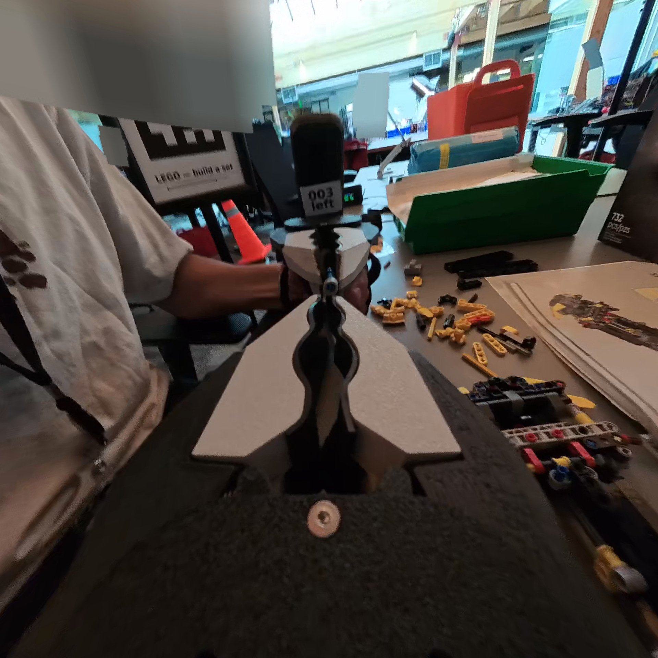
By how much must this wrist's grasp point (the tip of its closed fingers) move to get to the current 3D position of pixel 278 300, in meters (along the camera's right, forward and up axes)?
(-0.070, 0.233, 0.024)

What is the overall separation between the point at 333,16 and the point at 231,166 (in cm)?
605.5

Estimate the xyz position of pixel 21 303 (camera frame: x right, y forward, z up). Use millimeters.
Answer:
(-246, 221, 21)

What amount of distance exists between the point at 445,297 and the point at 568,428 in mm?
212

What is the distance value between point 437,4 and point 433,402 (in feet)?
22.511

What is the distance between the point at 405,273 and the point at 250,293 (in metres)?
0.244

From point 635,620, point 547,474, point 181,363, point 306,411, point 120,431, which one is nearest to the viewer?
point 306,411

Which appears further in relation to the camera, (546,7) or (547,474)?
(546,7)

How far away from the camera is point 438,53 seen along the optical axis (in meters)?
4.680

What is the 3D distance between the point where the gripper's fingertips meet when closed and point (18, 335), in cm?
24.3

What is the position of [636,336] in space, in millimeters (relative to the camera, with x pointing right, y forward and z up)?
(285, 256, -7)

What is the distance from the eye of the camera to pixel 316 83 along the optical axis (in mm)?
4917

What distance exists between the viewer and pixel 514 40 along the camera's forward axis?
4565 millimetres

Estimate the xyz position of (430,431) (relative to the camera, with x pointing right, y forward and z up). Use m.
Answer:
(0.025, 0.069, -0.026)

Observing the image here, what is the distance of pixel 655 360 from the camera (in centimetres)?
22.7

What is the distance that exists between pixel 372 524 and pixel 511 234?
21.67 inches

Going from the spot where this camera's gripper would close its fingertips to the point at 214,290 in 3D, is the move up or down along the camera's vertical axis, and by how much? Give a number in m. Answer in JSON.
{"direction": "up", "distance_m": 0.045}

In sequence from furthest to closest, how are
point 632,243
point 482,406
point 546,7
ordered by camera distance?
point 546,7
point 632,243
point 482,406

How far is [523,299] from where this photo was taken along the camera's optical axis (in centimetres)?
33.4

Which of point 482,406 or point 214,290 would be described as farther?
point 214,290

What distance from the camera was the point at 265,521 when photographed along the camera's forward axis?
4.9 cm

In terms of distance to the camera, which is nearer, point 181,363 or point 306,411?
point 306,411

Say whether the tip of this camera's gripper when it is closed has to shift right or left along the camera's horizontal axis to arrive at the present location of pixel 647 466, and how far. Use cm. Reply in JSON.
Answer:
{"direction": "right", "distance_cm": 20.2}

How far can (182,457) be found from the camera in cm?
6.4

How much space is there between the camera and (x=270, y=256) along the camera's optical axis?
8.979 feet

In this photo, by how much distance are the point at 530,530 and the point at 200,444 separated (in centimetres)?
7.1

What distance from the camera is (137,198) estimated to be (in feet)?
1.212
